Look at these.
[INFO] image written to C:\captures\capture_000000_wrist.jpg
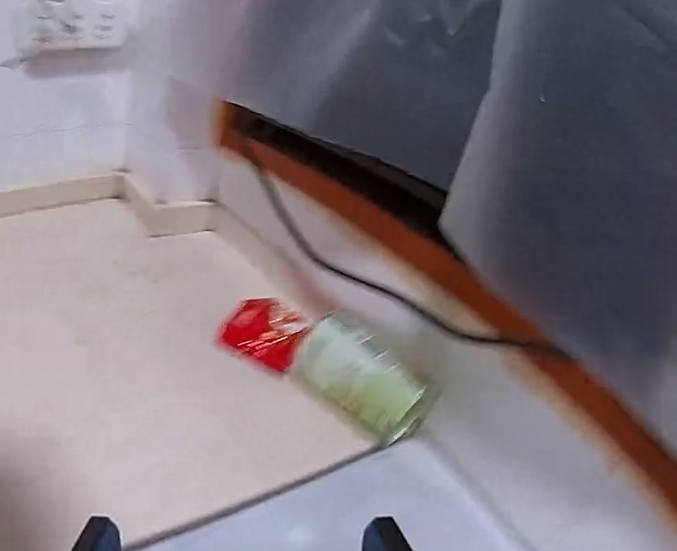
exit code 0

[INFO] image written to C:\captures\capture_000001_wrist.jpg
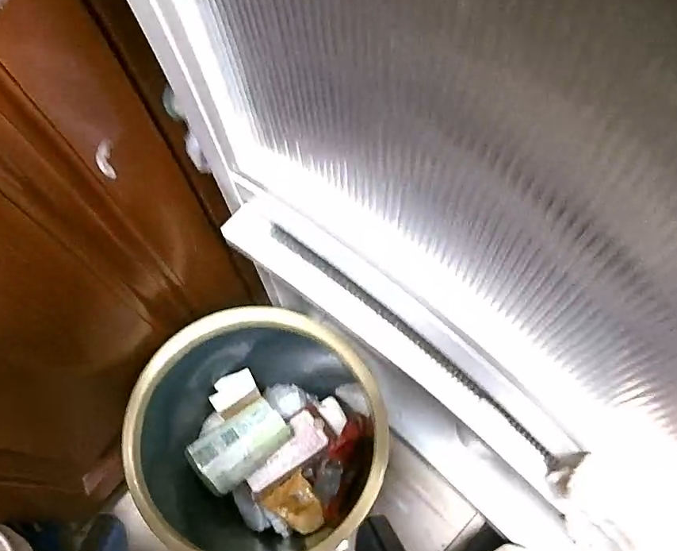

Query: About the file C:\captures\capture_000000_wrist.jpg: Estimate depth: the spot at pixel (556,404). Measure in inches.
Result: approximately 11.7 inches
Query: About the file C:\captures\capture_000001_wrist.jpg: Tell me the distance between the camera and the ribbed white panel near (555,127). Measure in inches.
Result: approximately 4.4 inches
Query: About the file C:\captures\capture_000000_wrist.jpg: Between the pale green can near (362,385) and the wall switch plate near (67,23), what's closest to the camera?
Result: the pale green can
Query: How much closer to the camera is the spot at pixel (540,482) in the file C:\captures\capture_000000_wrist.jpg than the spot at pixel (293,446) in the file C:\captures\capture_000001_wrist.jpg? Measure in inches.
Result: 7.4 inches
